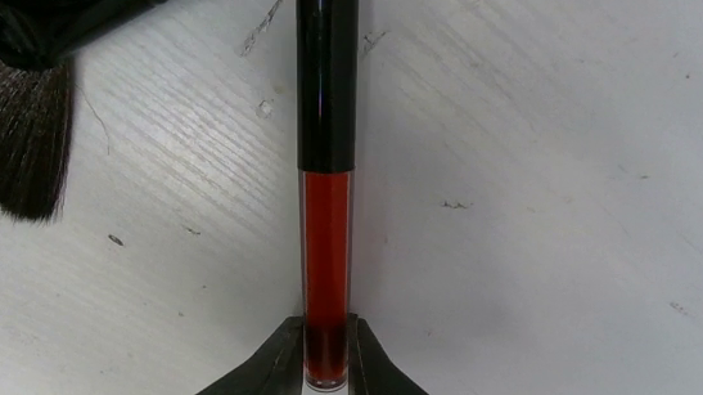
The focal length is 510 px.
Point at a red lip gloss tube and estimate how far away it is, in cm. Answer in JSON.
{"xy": [325, 7], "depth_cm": 10.2}
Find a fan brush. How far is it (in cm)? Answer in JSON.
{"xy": [10, 32], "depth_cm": 10.4}
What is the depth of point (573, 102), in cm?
12.0
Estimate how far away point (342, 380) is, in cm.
15.4
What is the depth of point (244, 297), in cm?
14.6
